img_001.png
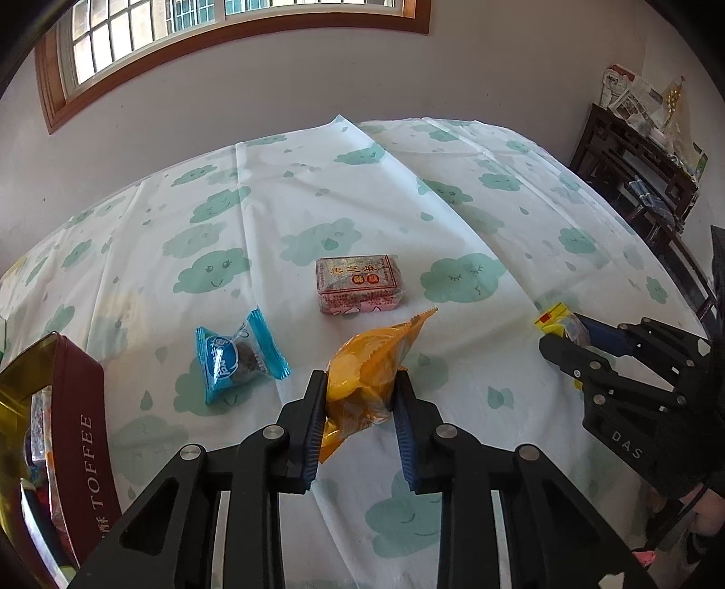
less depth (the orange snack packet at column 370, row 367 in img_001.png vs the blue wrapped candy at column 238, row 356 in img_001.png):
the orange snack packet
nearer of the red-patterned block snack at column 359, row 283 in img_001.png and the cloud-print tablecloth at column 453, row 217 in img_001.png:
the red-patterned block snack
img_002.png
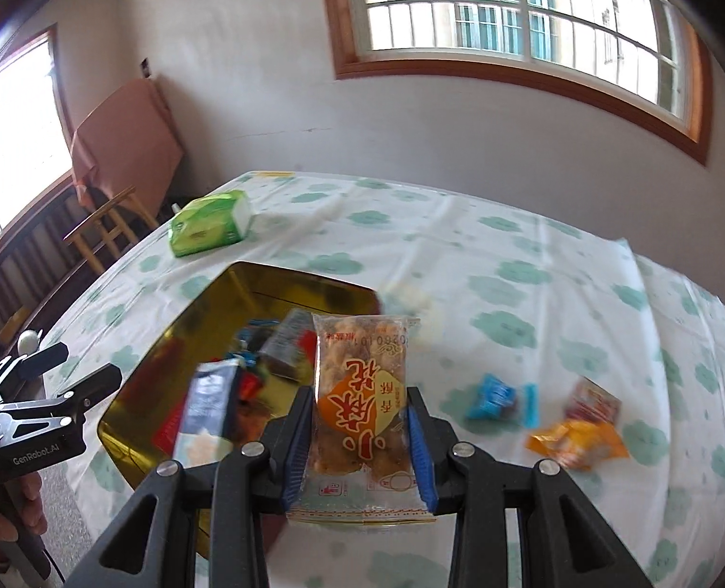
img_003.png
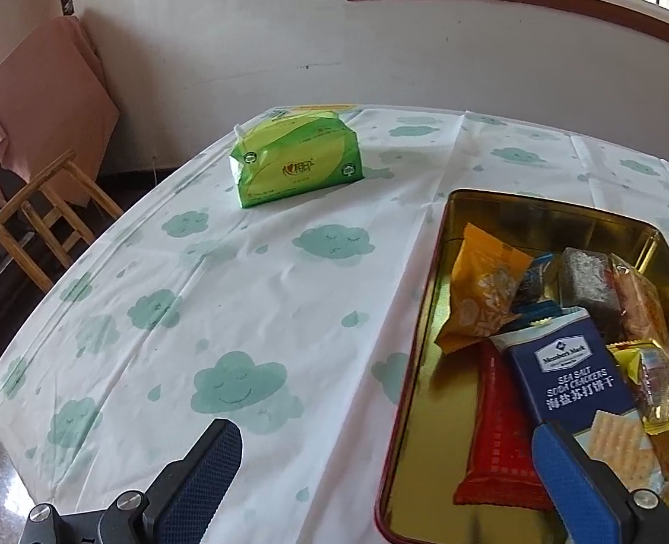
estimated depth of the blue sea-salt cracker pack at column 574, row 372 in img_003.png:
5.9 inches
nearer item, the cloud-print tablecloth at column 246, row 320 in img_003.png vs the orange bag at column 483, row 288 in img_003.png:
the orange bag
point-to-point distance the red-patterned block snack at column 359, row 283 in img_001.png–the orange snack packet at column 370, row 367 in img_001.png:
2.9 inches
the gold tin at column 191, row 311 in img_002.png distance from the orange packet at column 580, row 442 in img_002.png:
13.8 inches
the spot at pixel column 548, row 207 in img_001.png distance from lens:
10.7 inches
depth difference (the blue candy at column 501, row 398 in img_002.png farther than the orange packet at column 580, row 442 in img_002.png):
2.0 inches
